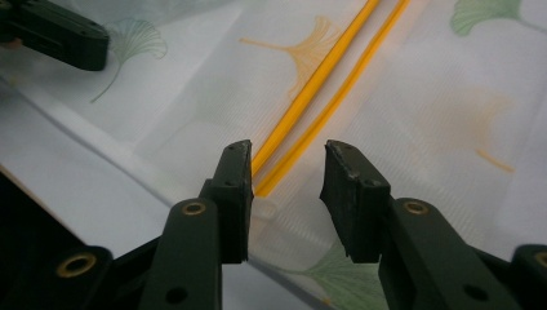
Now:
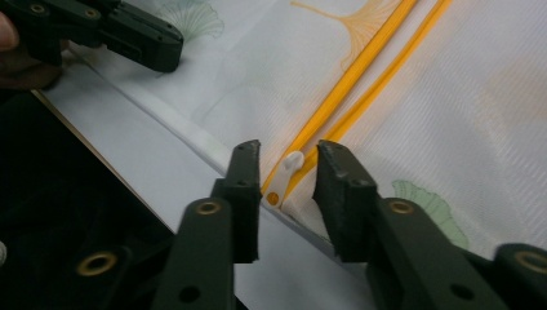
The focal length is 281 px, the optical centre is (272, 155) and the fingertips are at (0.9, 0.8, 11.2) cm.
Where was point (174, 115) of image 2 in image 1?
[117, 147]
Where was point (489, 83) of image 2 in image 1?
[417, 117]
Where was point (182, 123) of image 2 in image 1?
[128, 156]
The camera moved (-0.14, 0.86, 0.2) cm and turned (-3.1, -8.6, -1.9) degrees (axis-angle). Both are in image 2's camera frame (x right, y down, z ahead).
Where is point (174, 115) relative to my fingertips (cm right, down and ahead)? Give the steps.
In image 1: (117, 147)
Lens distortion: small
Without the rotation = (117, 147) rotated by (3.1, 8.6, 1.9) degrees = (168, 129)
Shift in y = 129 - 115 = 14 px
Pixels from centre = 129 - 155 = -26 px
Depth = (focal length * move down - pixels from centre * move ahead) / shift = (281 * 0.86 - (-26) * 0.2) / 14 = (241.66 - (-5.2)) / 14 = 246.86 / 14 = 17.6 cm
Right of the camera = (x - centre x) * depth / focal length = (174 - 272) * 17.6 / 281 = -6.1 cm
Down from the camera = (y - centre y) * depth / focal length = (115 - 155) * 17.6 / 281 = -2.5 cm
From the fingertips = (right, down, depth) - fingertips = (-6.1, -2.5, 17.6) - (0.9, 0.8, 11.2) = (-7.0, -3.3, 6.4) cm
Would closing now pinch that exact spot? no
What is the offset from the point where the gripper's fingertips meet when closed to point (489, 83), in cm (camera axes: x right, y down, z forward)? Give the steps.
In image 1: (417, 117)
Lens distortion: small
Without the rotation = (417, 117) rotated by (3.1, 8.6, 1.9) degrees = (479, 103)
Shift in y = 103 - 83 = 20 px
Pixels from centre = 103 - 155 = -52 px
Depth = (focal length * move down - pixels from centre * move ahead) / shift = (281 * 0.86 - (-52) * 0.2) / 20 = (241.66 - (-10.4)) / 20 = 252.06 / 20 = 12.6 cm
Right of the camera ≈ 9.9 cm
Down from the camera ≈ -3.3 cm
From the fingertips = (right, down, depth) - fingertips = (9.9, -3.3, 12.6) - (0.9, 0.8, 11.2) = (9.0, -4.1, 1.4) cm
Would closing now pinch that exact spot? no
